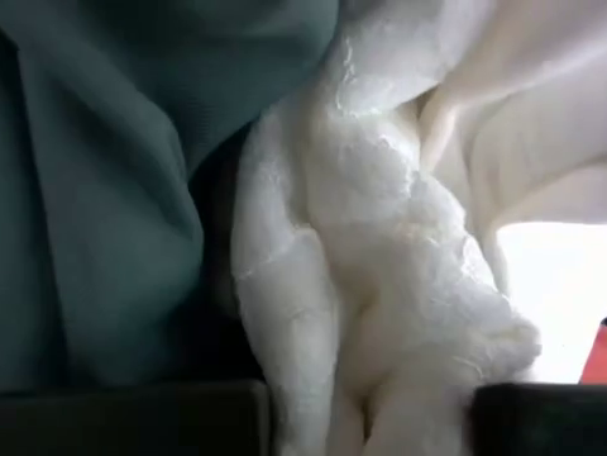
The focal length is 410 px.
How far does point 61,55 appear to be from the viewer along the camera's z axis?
0.221 feet

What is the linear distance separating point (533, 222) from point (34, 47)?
113 millimetres

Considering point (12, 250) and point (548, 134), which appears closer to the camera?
point (12, 250)

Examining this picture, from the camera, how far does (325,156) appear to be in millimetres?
84

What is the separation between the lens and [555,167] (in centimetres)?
10.8

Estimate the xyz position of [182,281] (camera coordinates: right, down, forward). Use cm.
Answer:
(-2.4, 1.0, 7.9)

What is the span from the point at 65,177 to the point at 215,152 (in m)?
0.029

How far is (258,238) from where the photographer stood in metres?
0.079

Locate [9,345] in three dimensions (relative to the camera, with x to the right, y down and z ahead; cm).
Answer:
(-5.3, 2.1, 7.0)

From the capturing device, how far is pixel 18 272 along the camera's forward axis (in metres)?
0.070

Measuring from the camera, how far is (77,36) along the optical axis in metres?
0.068

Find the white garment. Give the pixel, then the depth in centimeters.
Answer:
[381,381], 6.8 centimeters

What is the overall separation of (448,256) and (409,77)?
0.041 meters

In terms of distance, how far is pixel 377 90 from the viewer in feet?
0.292

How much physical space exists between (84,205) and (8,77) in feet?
0.087

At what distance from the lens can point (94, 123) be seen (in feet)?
0.232

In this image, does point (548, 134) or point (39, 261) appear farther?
point (548, 134)
